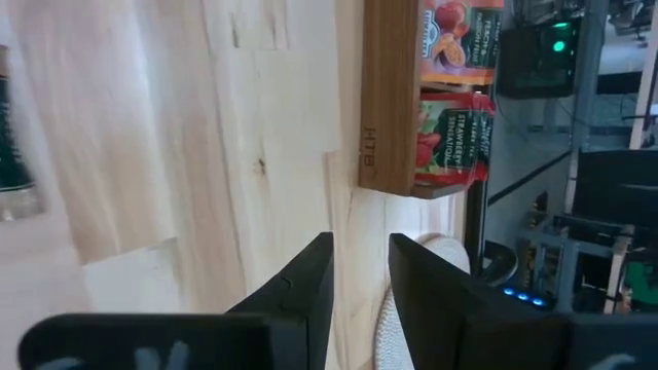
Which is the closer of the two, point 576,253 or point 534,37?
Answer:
Point 534,37
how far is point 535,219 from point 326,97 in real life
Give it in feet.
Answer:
13.3 feet
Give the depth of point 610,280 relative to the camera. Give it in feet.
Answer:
8.7 feet
